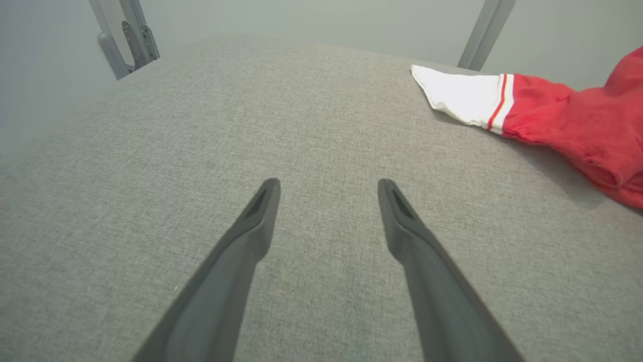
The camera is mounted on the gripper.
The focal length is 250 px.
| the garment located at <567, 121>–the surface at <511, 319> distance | 19 centimetres. |
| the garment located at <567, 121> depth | 21 centimetres. |
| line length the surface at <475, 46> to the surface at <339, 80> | 55 centimetres. |
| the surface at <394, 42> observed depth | 66 centimetres. |
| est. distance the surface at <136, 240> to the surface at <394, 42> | 72 centimetres. |
